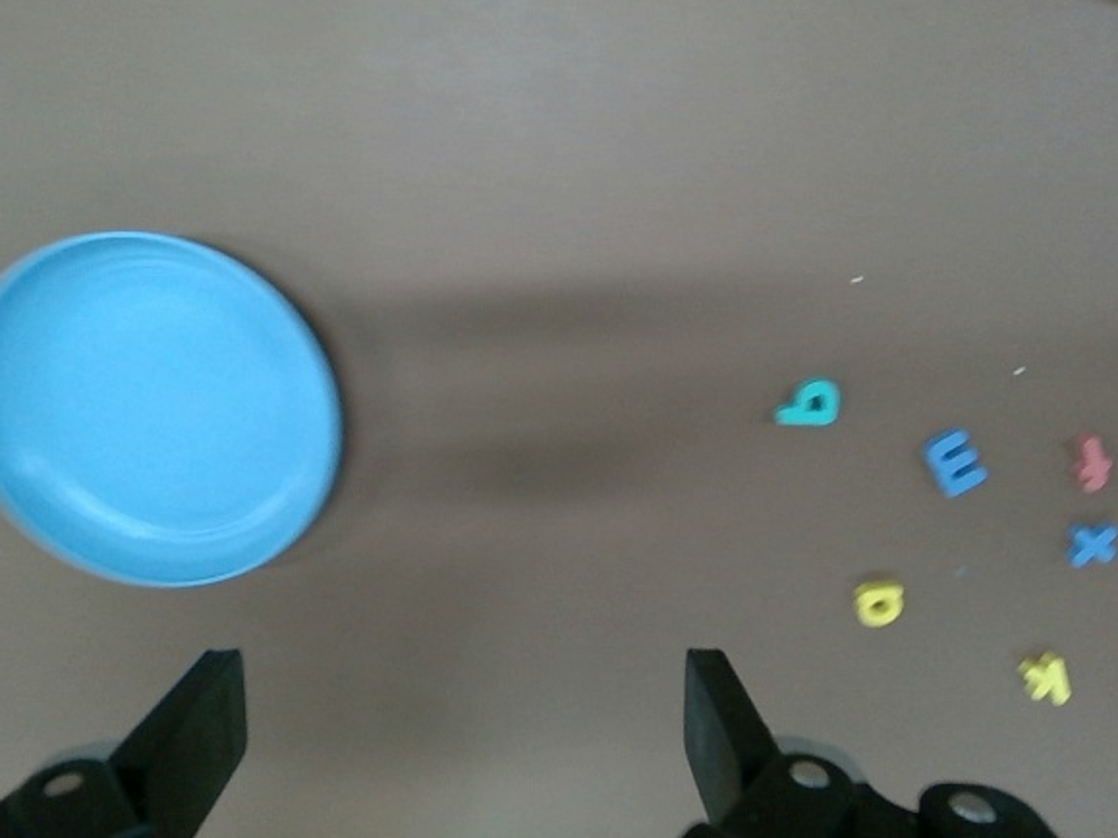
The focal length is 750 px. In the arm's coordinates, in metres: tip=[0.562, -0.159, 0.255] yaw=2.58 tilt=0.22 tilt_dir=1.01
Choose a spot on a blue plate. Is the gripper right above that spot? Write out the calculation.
Blue plate: pixel (149, 402)
Where the gripper would land: (494, 354)
Error right in the image ≈ -0.192 m
Error up in the image ≈ -0.022 m
Image right, in the arm's axes = (cos(yaw), sin(yaw)) = (cos(2.58), sin(2.58)) = (-0.846, 0.533)
Image up, in the arm's axes = (-sin(yaw), cos(yaw)) = (-0.533, -0.846)
Move = error right · image right + error up · image up = -0.192 · (-0.846, 0.533) + (-0.022) · (-0.533, -0.846) = (0.174, -0.084) m
Goal = tip + move = (0.562, -0.159) + (0.174, -0.084) = (0.736, -0.243) m
Length of the move = √(0.174² + (-0.084)²) = 0.193 m
Lined up (within 0.02 m)? 0.193 ≥ 0.02, so no
